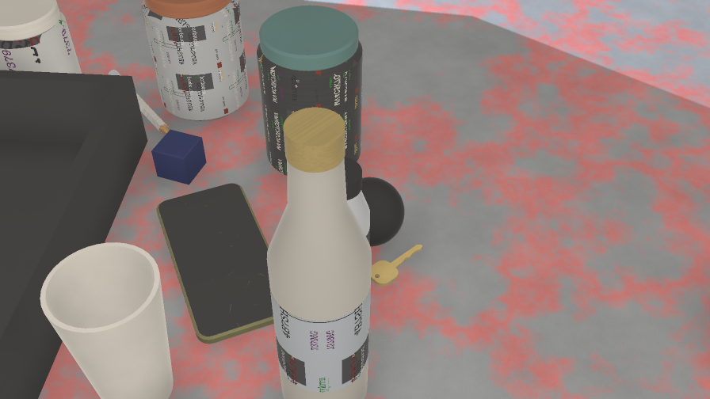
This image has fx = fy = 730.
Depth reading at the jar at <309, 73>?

Approximately 0.585 meters.

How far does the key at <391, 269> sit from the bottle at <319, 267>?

Approximately 0.204 meters.

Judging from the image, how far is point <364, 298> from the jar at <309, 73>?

Approximately 0.229 meters.

